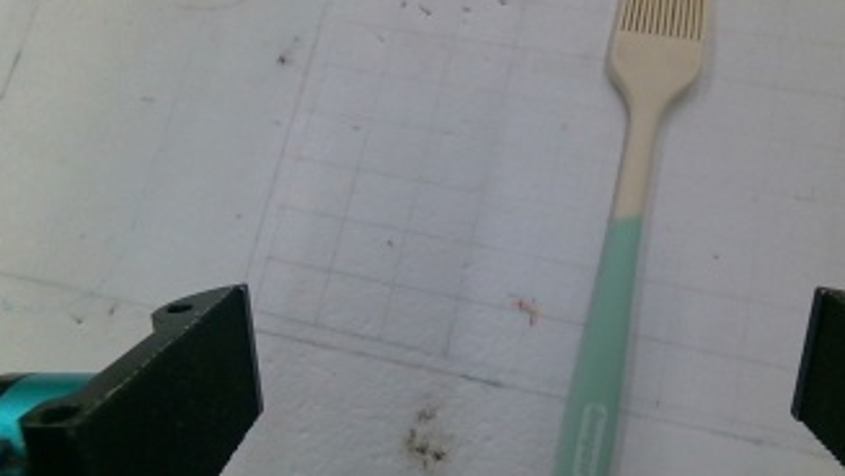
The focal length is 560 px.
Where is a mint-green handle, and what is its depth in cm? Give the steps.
Pixel: (590, 422)
Opposite edges: (571, 379), (620, 387)
Apparent size = √((620 - 571)² + (387 - 379)²) = 50 px
Real size ≈ 1.6 cm
Depth = focal length · real size / apparent size = 560 · 1.6 / 50 = 17.9 cm
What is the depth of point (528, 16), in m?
0.214
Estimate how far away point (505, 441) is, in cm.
18.4
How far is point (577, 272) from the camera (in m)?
0.193
